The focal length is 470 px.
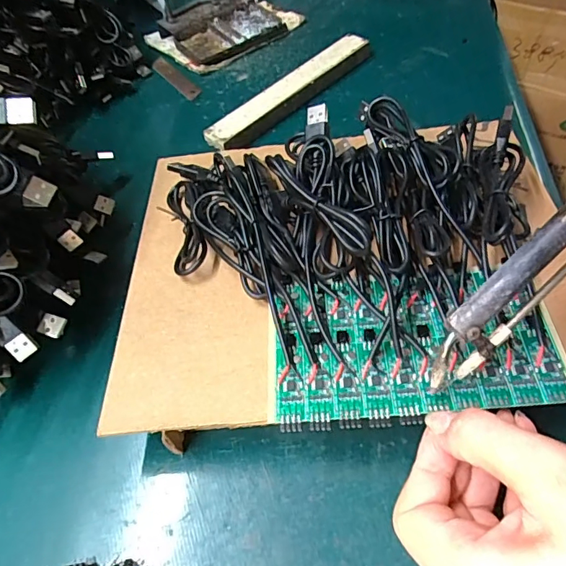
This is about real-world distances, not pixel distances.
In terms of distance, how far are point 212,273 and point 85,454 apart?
0.118 m

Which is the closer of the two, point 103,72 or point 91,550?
point 91,550

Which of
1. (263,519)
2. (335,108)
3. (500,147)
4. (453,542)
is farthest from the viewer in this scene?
(335,108)

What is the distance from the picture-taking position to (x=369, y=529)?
0.720 feet

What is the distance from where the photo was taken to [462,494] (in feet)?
0.670

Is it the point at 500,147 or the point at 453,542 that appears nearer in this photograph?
the point at 453,542

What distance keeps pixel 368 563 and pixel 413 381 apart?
8.1 centimetres

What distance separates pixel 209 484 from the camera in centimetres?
24.2

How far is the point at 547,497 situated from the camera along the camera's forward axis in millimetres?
152

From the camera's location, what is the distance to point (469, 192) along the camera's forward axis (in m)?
0.257

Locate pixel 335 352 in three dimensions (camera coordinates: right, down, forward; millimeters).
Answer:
(26, 34, 233)

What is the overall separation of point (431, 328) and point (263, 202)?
0.125 meters

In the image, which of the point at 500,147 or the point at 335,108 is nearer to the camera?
the point at 500,147

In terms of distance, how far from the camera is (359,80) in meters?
0.450

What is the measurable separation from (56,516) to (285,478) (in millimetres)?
115

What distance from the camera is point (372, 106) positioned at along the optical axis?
0.939ft

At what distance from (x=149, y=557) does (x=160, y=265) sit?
152mm

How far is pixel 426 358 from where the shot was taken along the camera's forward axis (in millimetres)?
223

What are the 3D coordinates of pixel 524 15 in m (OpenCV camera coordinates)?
(0.565, -0.628, 1.041)

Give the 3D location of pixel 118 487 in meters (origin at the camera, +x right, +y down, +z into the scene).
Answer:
(-0.083, 0.104, 0.248)

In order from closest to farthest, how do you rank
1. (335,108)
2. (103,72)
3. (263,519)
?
(263,519)
(335,108)
(103,72)

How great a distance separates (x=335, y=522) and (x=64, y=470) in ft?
0.474

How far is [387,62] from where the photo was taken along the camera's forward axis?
46.5cm
